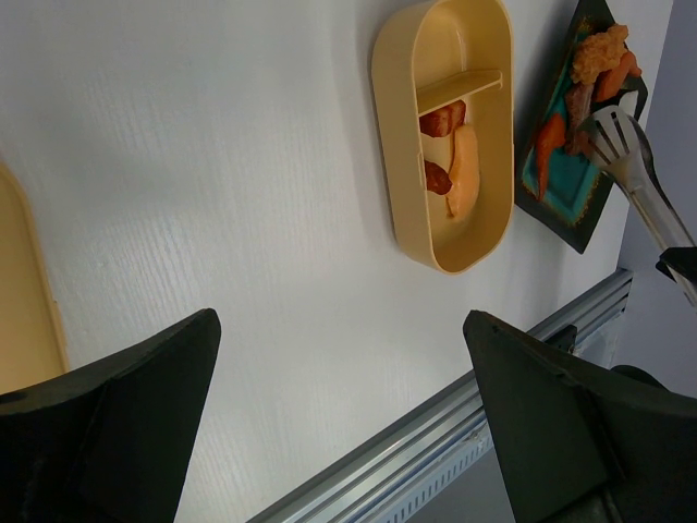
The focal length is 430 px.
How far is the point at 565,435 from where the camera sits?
0.083m

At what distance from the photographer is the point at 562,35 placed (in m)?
0.399

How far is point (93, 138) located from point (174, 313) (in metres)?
0.100

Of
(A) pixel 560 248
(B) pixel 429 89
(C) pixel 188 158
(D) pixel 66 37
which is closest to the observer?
(D) pixel 66 37

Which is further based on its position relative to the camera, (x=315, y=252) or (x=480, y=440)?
(x=480, y=440)

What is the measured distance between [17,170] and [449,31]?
10.88 inches

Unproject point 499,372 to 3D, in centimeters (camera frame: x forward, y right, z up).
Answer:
(11.9, 4.2, -3.0)

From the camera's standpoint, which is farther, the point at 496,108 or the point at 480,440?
the point at 480,440

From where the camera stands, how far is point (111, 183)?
203 mm

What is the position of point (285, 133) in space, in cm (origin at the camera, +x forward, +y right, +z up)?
(25.2, -3.8, 7.9)

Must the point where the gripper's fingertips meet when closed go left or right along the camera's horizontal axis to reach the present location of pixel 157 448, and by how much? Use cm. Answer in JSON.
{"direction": "left", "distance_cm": 4.4}

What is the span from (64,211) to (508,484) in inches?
8.26

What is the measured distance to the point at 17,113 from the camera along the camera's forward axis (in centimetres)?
17.4

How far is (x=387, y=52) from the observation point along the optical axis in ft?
0.840

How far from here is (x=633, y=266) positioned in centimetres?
73.0

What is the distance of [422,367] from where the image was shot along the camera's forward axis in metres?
0.413

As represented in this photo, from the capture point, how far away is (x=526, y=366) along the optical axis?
0.101 meters

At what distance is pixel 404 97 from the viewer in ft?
0.841

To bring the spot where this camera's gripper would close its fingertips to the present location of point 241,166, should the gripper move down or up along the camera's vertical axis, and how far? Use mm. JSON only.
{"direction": "up", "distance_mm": 76}

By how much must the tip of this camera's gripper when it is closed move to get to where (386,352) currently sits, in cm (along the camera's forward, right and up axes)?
(22.3, 3.3, -5.7)

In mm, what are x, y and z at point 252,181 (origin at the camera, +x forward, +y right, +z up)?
(248, -57, 49)

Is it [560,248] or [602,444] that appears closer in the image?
[602,444]

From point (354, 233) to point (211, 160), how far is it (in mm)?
116

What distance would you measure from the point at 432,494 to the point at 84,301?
451 mm

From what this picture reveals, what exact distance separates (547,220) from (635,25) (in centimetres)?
27.1

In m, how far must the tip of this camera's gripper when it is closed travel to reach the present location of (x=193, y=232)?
0.127

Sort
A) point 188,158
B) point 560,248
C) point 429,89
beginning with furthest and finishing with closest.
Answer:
1. point 560,248
2. point 429,89
3. point 188,158
